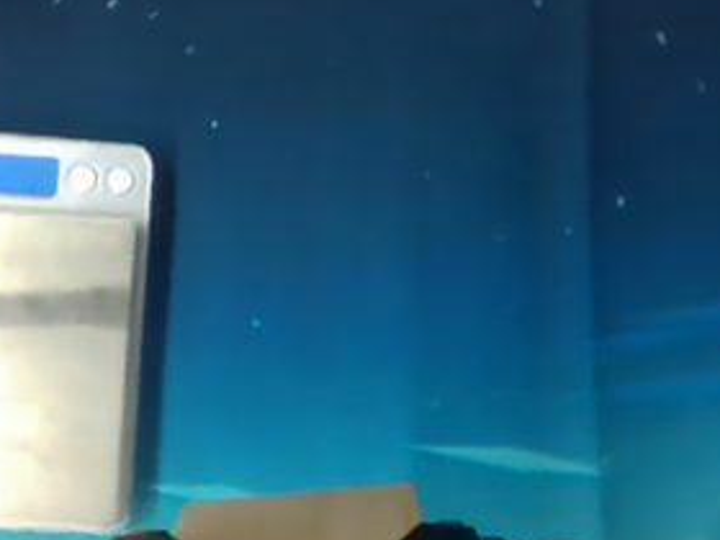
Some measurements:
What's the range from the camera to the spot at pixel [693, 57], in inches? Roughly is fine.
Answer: 16
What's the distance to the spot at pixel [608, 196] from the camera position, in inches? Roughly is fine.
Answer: 15
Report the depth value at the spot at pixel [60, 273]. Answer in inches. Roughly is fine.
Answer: 15
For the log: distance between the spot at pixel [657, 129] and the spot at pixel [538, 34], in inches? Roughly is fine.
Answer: 2
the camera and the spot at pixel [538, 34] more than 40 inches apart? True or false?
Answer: False
